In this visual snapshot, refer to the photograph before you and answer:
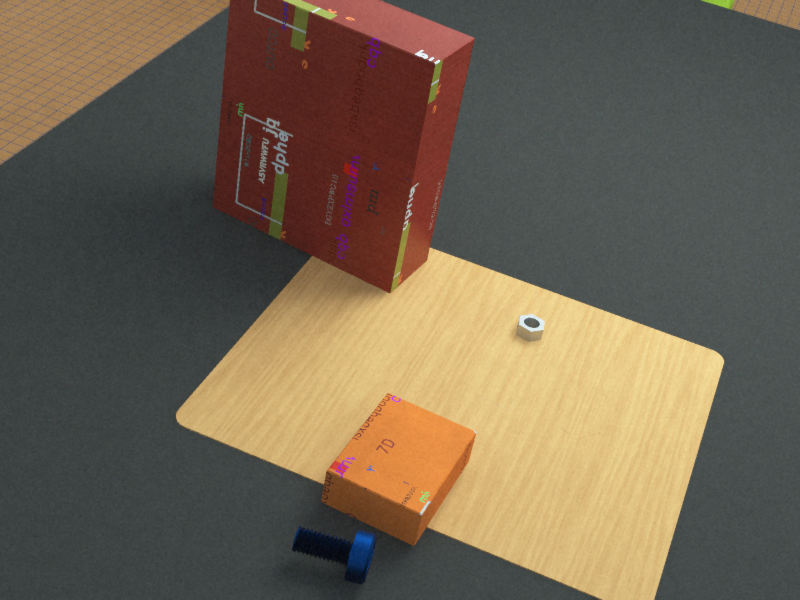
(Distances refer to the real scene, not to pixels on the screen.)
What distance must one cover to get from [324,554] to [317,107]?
1.135 feet

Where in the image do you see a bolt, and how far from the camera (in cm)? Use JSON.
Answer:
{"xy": [339, 551], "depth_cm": 71.9}

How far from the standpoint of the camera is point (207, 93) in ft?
3.815

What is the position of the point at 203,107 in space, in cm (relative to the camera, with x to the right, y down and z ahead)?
(-18.2, -17.8, 114.1)

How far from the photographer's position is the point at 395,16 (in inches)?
34.95

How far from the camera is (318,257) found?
97.6 cm

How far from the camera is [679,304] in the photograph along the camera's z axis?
101.1 cm

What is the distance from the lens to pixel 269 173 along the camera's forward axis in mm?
961

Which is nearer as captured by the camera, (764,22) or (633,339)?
(633,339)

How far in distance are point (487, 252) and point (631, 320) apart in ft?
0.434

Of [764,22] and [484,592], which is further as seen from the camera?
[764,22]

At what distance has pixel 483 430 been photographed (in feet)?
2.786

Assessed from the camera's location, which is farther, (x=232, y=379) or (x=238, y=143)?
(x=238, y=143)

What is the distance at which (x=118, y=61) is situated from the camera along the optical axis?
112.89 inches

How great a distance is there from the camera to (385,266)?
3.101 feet

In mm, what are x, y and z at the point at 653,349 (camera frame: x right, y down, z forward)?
(197, 38, 955)

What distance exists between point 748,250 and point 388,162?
14.94 inches

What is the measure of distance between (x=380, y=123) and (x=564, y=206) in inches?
10.88
